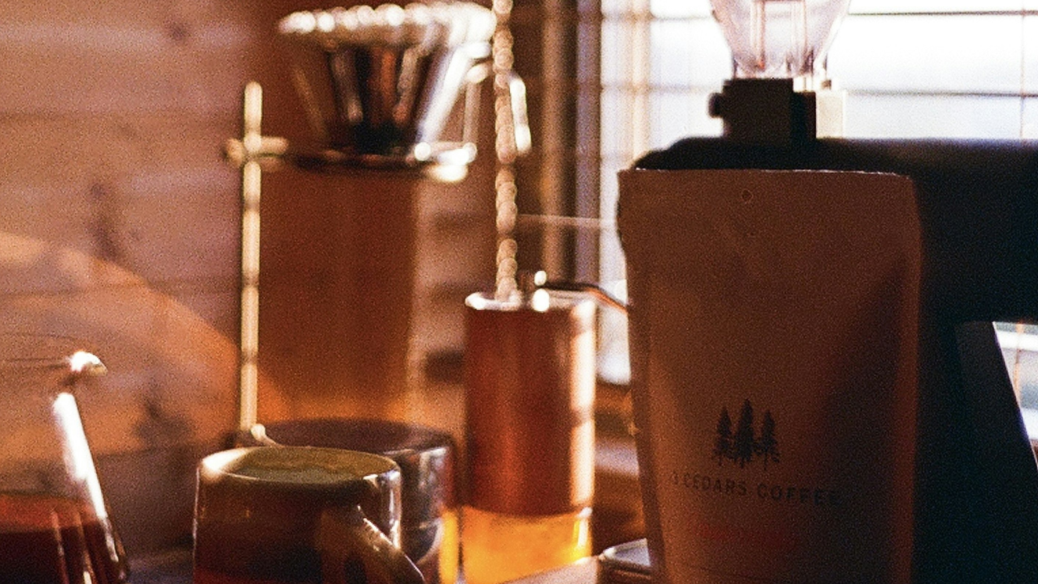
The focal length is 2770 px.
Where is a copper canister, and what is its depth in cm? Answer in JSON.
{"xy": [529, 402], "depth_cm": 128.5}
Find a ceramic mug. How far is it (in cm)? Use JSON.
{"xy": [298, 557], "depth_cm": 109.0}
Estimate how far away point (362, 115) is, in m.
1.434
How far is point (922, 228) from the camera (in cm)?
104.6
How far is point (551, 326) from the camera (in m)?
1.285
